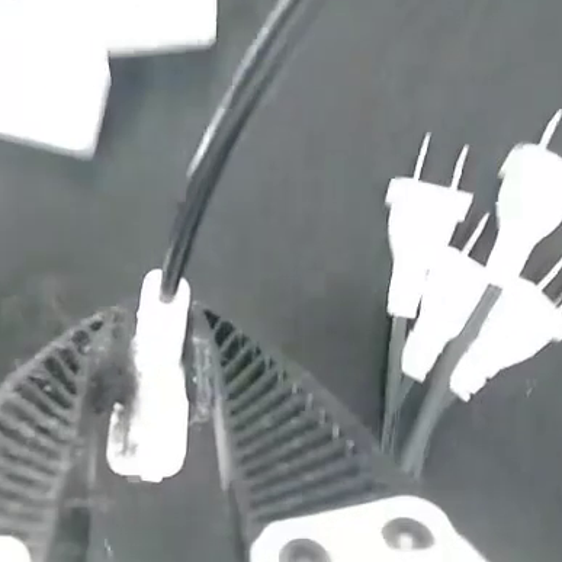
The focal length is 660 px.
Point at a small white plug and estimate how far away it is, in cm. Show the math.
Position in the image: (427, 211)
Opposite edges: (390, 211), (450, 241)
Size in the image = sqrt((450 - 390)**2 + (241 - 211)**2) = 67 px
Physical size ~ 2.1 cm
Depth = focal length * physical size / size in the image = 660 * 2.1 / 67 = 20.7 cm
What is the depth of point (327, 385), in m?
0.211
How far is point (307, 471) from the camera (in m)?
0.088
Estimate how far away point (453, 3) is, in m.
0.211
